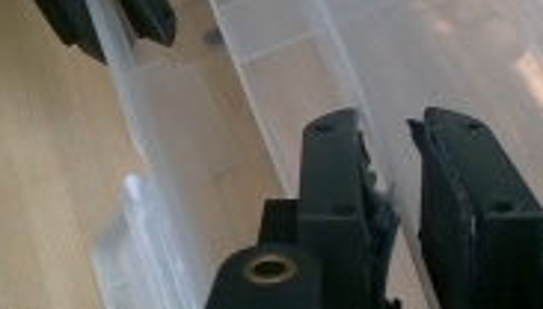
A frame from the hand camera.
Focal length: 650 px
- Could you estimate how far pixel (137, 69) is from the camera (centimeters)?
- Approx. 20.9 cm.
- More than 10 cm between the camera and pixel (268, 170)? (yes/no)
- Yes.
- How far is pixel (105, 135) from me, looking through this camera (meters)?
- Approx. 0.305 m.
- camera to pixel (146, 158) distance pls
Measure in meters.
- Approx. 0.189 m.
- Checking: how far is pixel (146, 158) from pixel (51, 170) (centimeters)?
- Approx. 13.0 cm.
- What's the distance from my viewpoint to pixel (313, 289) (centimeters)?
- Approx. 6.7 cm.
